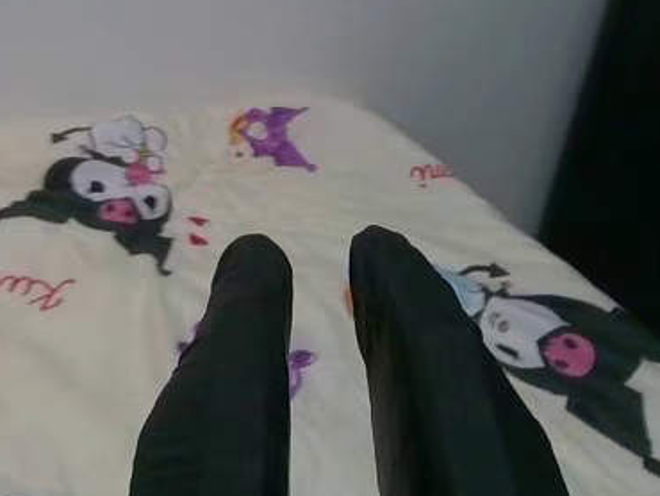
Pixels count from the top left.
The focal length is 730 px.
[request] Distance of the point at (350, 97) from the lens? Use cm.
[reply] ~106 cm
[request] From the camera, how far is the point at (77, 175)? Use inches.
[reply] ~31 in
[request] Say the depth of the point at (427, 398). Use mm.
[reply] ~74 mm
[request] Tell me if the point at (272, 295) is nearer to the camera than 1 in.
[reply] nope
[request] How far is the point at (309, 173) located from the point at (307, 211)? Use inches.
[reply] ~3 in
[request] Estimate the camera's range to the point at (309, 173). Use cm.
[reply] ~89 cm
